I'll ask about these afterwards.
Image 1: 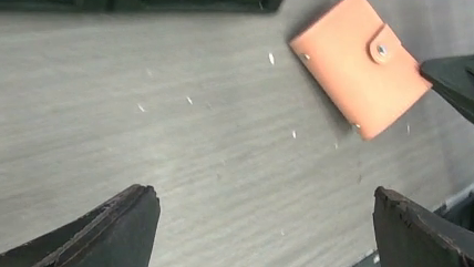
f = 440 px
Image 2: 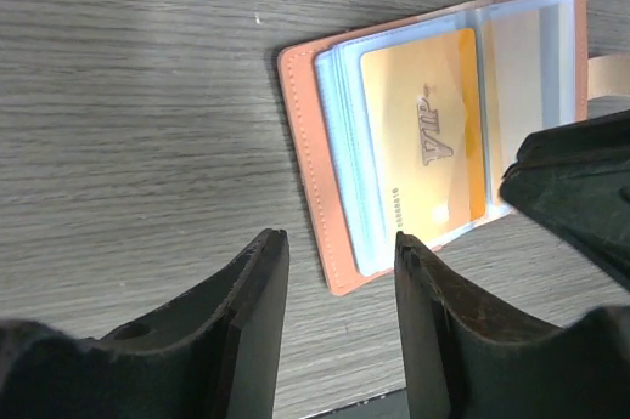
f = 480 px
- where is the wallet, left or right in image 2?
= right
